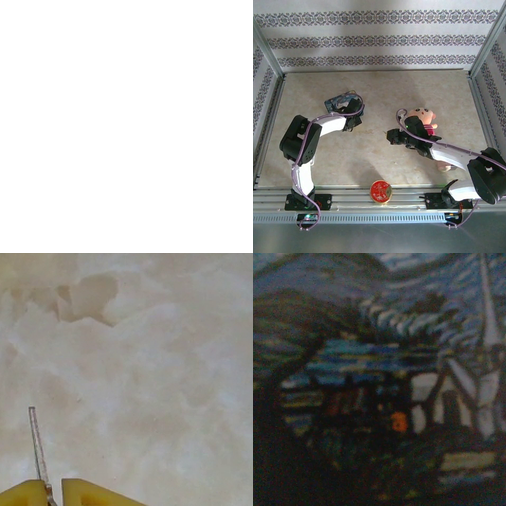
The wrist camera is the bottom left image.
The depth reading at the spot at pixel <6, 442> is two hundred twenty-eight millimetres.
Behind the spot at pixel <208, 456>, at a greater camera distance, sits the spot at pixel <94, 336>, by thirty-five millimetres.
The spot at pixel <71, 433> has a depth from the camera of two hundred eight millimetres.
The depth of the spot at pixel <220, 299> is one hundred eighty-four millimetres.
